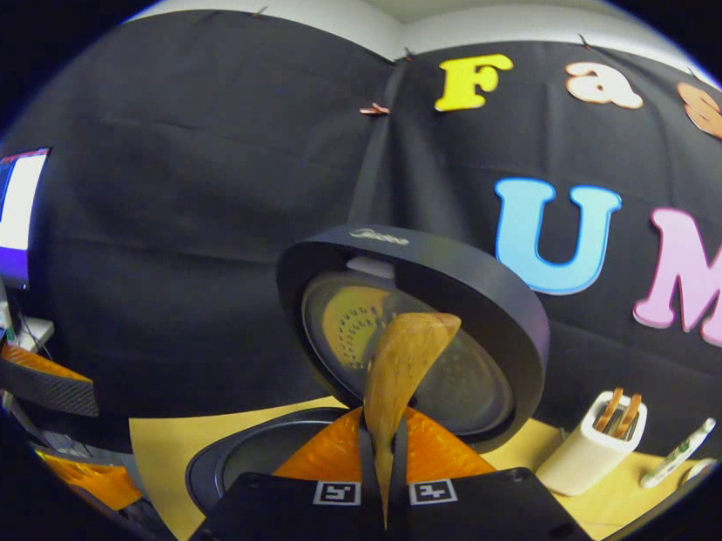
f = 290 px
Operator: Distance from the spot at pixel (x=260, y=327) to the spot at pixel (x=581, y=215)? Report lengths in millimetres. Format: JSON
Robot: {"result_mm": 1130}
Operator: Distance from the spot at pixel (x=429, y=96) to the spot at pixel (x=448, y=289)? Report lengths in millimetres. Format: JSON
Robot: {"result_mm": 912}
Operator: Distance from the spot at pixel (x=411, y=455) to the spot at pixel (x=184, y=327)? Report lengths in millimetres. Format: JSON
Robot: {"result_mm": 996}
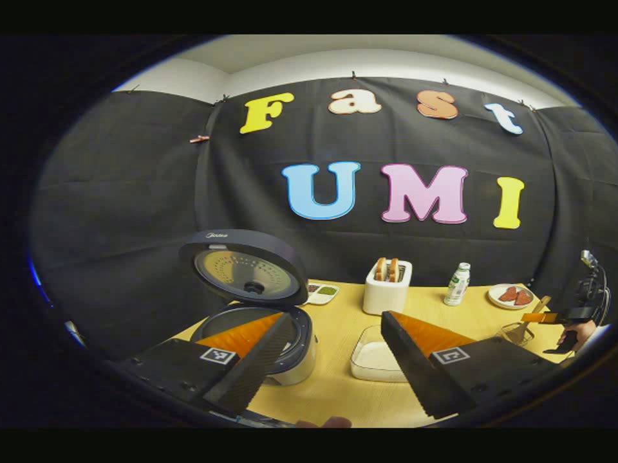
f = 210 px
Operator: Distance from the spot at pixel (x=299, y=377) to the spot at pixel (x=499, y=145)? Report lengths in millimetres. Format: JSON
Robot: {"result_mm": 1166}
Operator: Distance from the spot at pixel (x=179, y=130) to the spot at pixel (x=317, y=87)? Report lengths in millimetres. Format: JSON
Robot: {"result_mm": 758}
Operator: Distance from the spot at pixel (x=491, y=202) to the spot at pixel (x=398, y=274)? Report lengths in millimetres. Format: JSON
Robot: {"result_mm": 564}
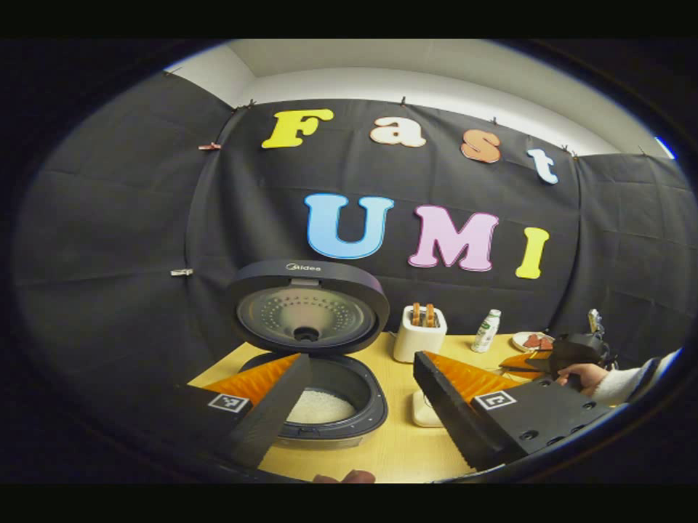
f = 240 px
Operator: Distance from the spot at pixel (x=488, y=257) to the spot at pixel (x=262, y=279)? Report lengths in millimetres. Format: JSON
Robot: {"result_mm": 914}
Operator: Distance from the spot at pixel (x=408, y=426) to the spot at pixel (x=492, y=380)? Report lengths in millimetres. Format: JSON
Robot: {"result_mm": 411}
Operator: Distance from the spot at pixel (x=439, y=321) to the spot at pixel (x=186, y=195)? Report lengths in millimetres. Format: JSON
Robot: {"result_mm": 1134}
